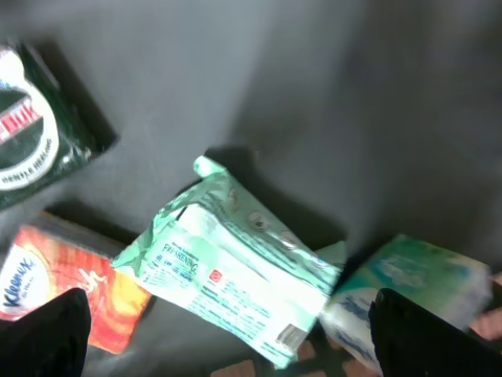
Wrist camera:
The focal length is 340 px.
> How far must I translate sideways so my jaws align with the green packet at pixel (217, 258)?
The lateral move that lines the hand up with the green packet at pixel (217, 258) is 0.4 centimeters left.
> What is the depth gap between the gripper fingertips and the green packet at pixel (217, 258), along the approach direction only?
The remaining forward travel before the fingers are even with the green packet at pixel (217, 258) is 6.1 centimeters.
